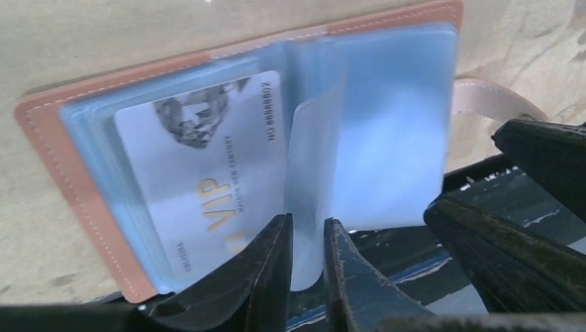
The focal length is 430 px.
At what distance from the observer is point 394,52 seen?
155mm

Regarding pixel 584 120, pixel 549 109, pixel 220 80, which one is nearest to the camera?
pixel 220 80

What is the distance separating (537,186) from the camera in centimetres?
27.5

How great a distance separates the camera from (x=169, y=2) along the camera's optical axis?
13.0 cm

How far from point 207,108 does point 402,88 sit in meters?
0.073

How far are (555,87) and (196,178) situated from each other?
0.201m

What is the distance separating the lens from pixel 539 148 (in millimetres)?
129

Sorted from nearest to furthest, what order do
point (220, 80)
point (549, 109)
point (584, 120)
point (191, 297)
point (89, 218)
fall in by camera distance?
1. point (191, 297)
2. point (220, 80)
3. point (89, 218)
4. point (549, 109)
5. point (584, 120)

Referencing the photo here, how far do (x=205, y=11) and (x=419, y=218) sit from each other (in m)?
0.138

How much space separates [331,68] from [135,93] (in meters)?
0.066

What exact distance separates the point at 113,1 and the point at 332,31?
0.233 feet

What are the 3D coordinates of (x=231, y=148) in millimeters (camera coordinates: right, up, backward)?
(-22, 7, -156)

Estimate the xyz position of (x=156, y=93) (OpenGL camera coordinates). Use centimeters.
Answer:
(-4.2, 2.3, -13.6)

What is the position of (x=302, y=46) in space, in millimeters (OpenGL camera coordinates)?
(3, 42, -147)

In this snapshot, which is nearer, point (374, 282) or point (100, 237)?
point (374, 282)

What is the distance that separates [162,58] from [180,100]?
0.050 feet

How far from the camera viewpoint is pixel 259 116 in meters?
0.153

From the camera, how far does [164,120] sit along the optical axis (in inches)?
5.50

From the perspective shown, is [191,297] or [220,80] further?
[220,80]

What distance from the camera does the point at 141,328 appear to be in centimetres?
3.7

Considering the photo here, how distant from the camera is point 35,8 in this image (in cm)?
11.9

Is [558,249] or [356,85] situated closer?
[558,249]

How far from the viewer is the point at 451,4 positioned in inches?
6.52
